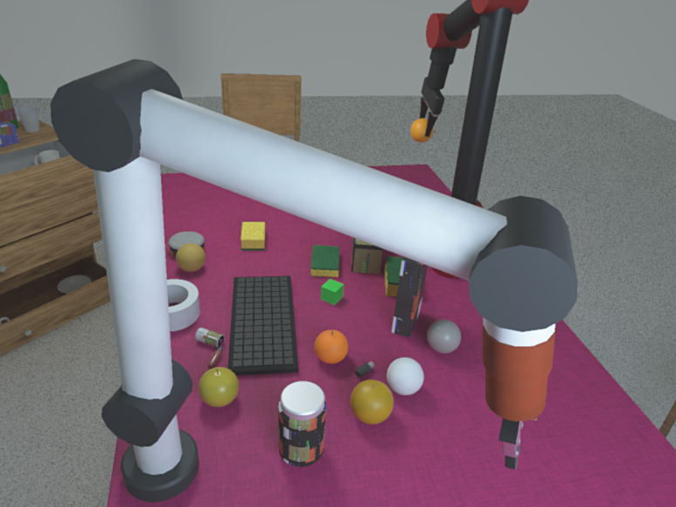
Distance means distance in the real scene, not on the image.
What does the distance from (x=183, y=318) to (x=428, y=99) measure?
2.636 feet

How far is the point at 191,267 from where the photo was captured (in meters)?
1.241

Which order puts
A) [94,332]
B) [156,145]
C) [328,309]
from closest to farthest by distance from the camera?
[156,145] → [328,309] → [94,332]

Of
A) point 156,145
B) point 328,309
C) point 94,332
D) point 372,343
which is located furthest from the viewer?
point 94,332

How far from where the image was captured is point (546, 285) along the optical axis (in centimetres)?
42.4

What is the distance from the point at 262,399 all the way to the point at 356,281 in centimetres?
41.5

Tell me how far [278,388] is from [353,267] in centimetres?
41.0

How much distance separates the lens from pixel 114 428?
0.722 m

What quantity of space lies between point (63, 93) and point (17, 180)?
1790 mm

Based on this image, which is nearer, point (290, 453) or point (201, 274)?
point (290, 453)

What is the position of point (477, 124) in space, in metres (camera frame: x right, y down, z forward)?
(0.293, -0.271, 1.130)

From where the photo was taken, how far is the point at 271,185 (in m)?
0.472

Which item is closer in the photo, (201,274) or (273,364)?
(273,364)

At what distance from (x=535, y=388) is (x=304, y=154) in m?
0.309

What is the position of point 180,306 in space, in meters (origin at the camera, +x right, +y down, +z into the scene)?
(-0.316, 0.106, 1.087)

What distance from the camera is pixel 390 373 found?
963mm

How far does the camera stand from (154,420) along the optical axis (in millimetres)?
692

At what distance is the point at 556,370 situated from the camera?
3.481 ft

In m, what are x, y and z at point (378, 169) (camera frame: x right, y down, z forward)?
(0.137, -0.288, 1.840)

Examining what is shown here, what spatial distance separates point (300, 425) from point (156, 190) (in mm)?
412

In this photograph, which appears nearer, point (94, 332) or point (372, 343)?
point (372, 343)

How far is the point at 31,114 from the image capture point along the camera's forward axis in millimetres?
2231

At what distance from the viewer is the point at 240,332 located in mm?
1080
